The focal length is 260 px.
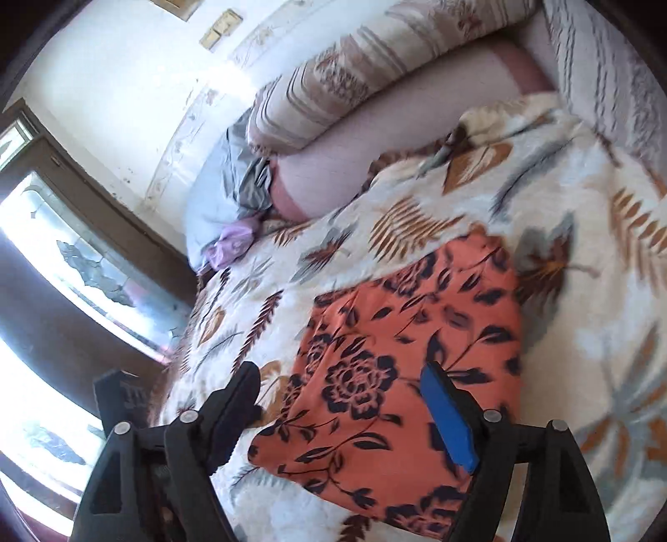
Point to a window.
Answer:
(62, 259)

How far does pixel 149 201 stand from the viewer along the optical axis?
1.055m

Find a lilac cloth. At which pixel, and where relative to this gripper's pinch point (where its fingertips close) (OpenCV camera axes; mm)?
(234, 242), offset (-310, -190, 575)

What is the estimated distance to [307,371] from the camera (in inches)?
10.44

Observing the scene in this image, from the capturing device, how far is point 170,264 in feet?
3.830

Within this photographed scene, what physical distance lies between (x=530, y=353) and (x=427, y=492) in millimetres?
141

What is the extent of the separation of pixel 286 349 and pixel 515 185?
428 millimetres

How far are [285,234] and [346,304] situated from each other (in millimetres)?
437

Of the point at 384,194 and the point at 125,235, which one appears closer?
the point at 384,194

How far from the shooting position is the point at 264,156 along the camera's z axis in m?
0.516

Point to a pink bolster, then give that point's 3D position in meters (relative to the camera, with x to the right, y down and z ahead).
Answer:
(399, 138), at (0.129, -0.323, 0.450)

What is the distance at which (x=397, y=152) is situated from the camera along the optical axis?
44.6 cm

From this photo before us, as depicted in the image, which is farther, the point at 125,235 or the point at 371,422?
the point at 125,235

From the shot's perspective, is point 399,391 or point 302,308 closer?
point 399,391

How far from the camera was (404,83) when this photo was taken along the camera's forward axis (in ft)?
1.249

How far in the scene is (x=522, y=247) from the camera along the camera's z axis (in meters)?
0.224

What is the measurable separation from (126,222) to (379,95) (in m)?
1.343

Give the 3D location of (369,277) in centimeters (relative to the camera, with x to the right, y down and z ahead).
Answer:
(4.5, -2.3, 36.5)

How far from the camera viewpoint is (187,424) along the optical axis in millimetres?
65

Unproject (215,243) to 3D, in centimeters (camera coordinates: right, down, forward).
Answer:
(-40.1, -16.3, 75.7)
